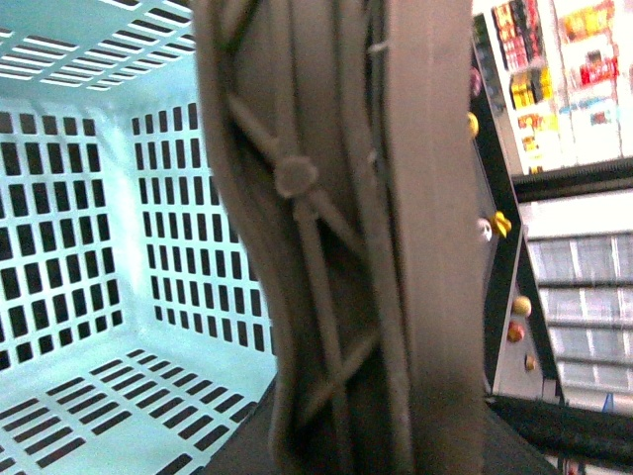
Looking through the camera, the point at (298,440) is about 6.0 cm away.
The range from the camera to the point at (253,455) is 5.7 cm.
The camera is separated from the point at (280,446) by 5.8 cm.
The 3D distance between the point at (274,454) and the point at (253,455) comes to 0.3 cm.
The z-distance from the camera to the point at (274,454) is 5.7 cm.
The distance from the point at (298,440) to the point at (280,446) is 0.3 cm.
